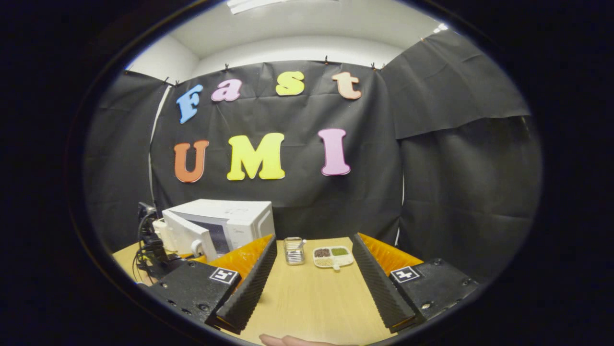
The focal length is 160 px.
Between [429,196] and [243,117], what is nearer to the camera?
[429,196]

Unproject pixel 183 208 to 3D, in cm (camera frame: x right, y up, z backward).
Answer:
(-53.1, -15.5, -47.7)

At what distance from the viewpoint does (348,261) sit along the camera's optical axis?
1.648ft

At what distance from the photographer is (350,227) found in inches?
33.90

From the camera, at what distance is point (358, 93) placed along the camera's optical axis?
0.882 meters

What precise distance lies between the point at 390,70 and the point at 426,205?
1.093m

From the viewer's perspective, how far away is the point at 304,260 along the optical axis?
532mm

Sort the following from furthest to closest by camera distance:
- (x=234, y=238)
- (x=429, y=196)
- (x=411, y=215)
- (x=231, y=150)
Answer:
(x=231, y=150) → (x=411, y=215) → (x=429, y=196) → (x=234, y=238)

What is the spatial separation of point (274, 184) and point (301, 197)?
16.9 cm

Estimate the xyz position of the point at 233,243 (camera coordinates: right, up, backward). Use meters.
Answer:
(-0.242, -0.244, -0.407)

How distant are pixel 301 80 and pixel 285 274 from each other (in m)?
1.243

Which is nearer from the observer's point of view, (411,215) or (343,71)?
(411,215)

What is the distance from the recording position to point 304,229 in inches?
33.36

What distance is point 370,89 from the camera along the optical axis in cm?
87.1

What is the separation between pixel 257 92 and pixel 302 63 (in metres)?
0.462

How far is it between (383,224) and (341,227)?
288 mm

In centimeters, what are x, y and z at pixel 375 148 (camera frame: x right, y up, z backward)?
(41.1, 19.3, -87.4)

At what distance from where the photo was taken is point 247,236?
40.9cm

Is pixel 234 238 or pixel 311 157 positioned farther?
pixel 311 157

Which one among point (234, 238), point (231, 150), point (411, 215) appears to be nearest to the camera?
point (234, 238)

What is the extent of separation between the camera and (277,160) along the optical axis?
86.0 cm

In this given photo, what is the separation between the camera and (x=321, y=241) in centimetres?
73.3

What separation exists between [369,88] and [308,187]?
2.937 ft
